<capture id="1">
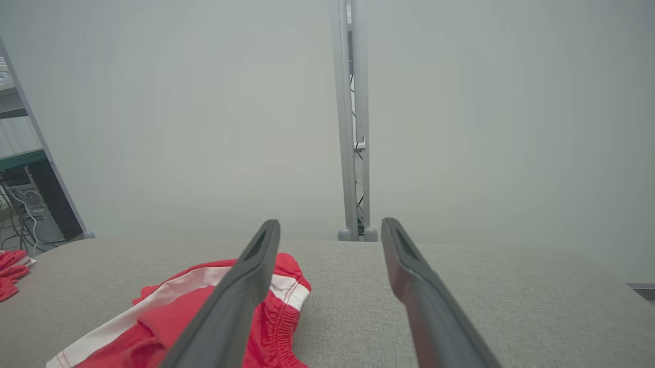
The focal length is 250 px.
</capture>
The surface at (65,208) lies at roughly 130.3 cm from the camera.
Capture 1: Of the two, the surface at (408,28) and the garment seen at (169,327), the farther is the surface at (408,28).
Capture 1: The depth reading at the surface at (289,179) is 72.0 cm.
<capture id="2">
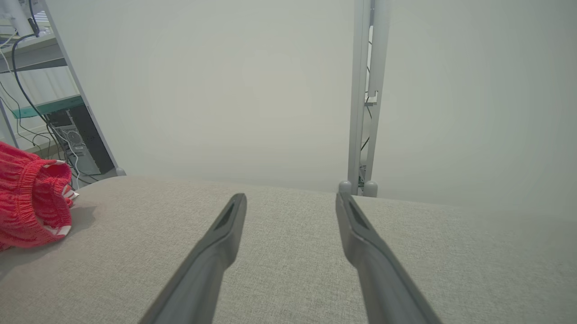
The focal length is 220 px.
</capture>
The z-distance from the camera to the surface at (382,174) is 66.4 cm.
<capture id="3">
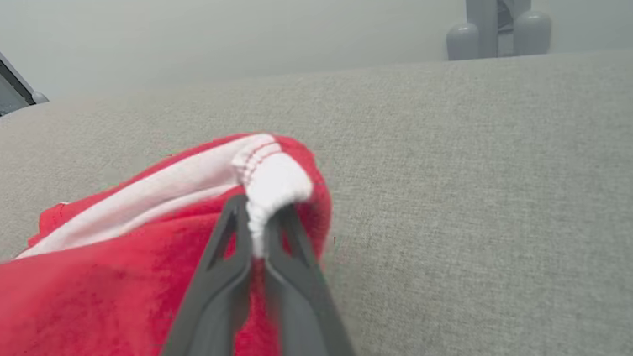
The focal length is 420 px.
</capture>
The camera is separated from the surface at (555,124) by 22.9 cm.
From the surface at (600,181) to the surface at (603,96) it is 6.6 cm.
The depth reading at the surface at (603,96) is 23.6 cm.
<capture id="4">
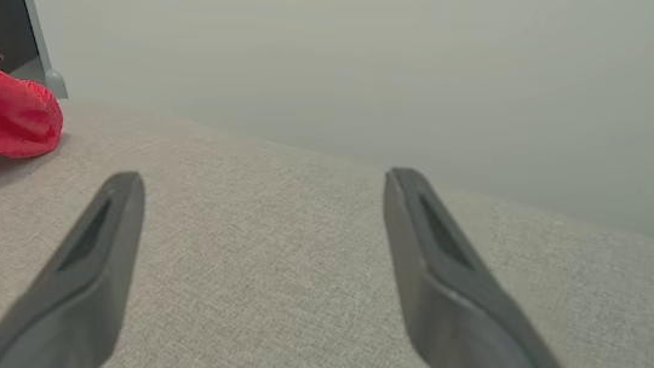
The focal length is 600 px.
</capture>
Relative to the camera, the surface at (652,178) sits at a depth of 63.5 cm.
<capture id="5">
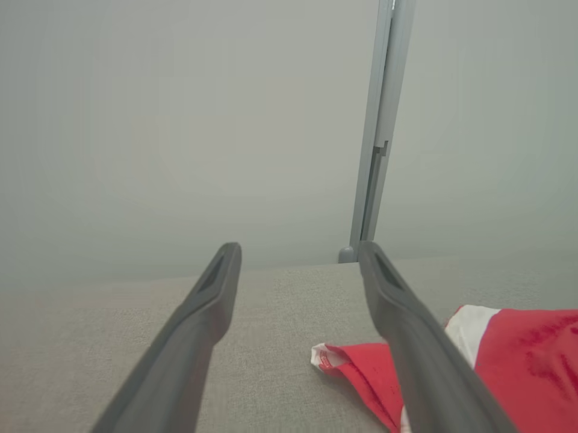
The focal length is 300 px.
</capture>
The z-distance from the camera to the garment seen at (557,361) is 18.1 cm.
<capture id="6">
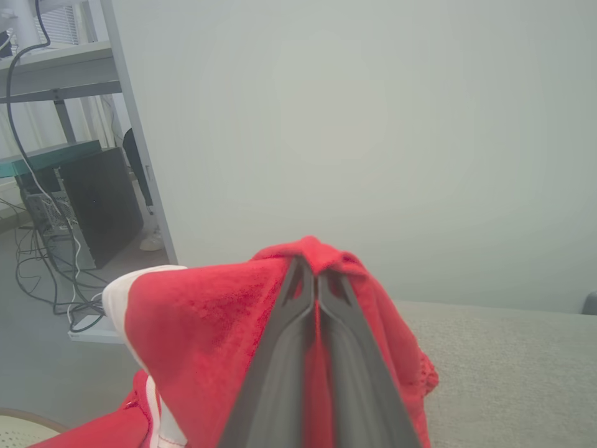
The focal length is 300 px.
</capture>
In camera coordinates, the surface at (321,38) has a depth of 54.1 cm.
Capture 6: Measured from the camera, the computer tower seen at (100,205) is 128.7 cm away.
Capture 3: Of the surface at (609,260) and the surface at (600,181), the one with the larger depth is the surface at (600,181).
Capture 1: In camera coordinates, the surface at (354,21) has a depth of 56.7 cm.
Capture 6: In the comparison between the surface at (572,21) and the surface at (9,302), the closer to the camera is the surface at (572,21).
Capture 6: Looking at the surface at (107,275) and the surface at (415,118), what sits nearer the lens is the surface at (415,118).
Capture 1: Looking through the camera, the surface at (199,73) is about 65.1 cm away.
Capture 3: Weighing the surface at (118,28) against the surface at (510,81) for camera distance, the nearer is the surface at (510,81).
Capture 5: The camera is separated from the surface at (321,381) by 24.1 cm.
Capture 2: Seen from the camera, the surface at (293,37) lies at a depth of 55.5 cm.
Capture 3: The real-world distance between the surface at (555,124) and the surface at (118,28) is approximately 72.9 cm.
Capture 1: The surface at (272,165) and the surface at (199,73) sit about 30.1 cm from each other.
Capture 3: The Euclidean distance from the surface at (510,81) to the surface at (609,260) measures 13.2 cm.
